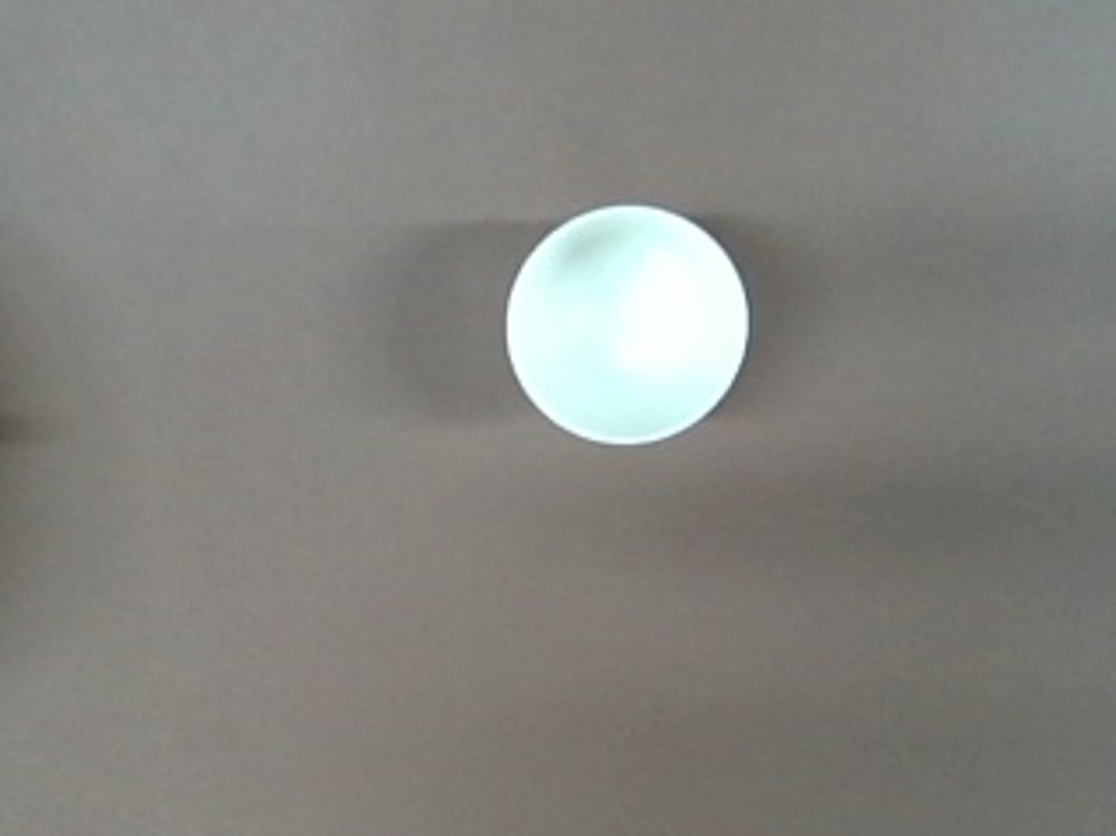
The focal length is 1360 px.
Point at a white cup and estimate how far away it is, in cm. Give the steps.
Location: (627, 309)
Endpoints: (627, 204), (627, 442)
Span in pixels = 442 - 204 = 238 px
Real span ≈ 8.3 cm
Depth = focal length * real span / span in pixels = 1360 * 8.3 / 238 = 47.4 cm
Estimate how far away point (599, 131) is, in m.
0.504
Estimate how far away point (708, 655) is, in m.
0.548
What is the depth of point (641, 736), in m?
0.556
